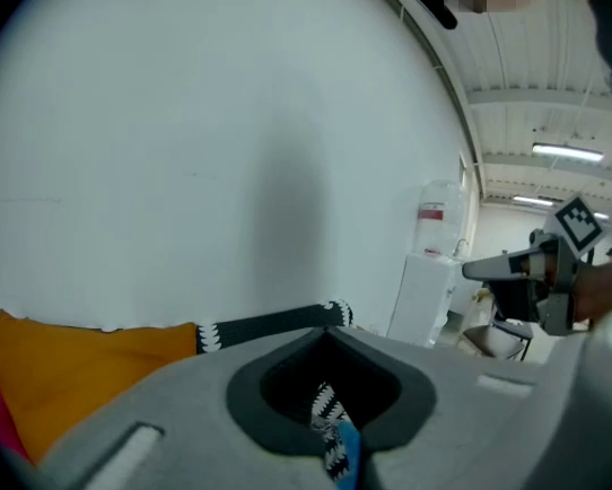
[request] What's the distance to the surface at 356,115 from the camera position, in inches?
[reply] 20.8
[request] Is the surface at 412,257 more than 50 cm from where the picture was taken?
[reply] Yes.
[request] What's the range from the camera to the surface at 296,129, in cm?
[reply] 42.9
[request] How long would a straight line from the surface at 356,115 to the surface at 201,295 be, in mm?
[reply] 760
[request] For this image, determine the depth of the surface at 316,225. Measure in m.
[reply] 0.531
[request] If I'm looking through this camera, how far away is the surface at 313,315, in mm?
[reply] 550
